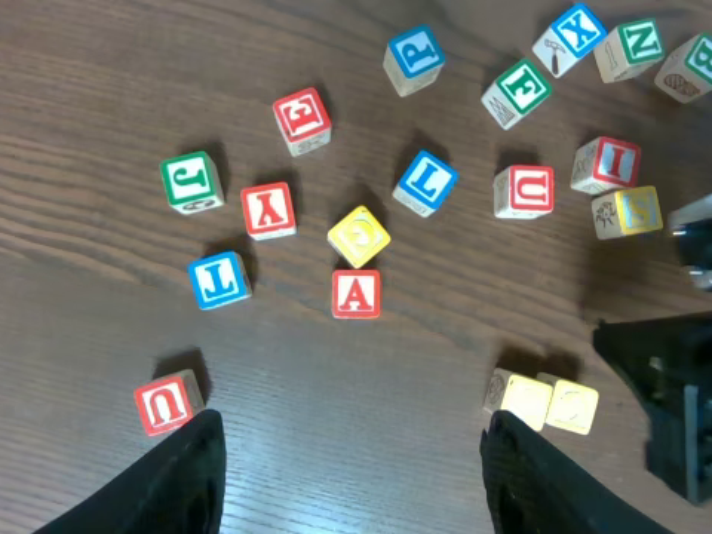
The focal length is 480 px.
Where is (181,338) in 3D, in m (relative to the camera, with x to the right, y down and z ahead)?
(-0.118, 0.049, 0.325)

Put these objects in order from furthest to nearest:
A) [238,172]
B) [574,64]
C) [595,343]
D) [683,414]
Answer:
[574,64], [238,172], [595,343], [683,414]

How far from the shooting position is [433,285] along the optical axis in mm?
341

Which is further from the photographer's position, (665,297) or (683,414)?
(665,297)

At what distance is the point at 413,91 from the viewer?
1.129 feet

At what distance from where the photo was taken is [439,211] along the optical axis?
0.344 m

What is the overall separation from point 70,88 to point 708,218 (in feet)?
1.264

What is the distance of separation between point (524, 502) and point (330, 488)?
0.279 m

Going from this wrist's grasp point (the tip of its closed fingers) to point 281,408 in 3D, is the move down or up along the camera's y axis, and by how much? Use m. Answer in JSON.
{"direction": "down", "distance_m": 0.063}

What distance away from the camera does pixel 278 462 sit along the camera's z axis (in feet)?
1.066

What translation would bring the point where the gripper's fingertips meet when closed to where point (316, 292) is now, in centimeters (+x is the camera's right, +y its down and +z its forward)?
(-2.5, -1.6, 23.9)

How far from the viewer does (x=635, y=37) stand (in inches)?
13.03

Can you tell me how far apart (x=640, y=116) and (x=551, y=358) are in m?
0.193

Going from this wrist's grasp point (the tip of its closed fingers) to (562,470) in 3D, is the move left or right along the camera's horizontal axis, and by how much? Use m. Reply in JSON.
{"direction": "right", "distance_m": 0.032}

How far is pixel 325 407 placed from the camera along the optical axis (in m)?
0.330

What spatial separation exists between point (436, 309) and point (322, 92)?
0.174 m

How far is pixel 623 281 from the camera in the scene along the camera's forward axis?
0.351 m

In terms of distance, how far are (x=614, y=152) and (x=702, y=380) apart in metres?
0.176

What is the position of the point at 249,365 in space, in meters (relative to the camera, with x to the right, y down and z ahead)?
(-0.072, 0.067, 0.328)

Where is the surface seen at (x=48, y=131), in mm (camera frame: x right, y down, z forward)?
(-212, -94, 327)

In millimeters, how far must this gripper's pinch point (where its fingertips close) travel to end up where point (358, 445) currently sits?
251

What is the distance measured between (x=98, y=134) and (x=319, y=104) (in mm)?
156

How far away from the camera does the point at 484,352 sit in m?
0.340

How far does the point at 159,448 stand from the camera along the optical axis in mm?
75

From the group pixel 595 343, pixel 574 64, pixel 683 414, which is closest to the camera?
pixel 683 414

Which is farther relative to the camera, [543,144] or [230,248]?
[543,144]
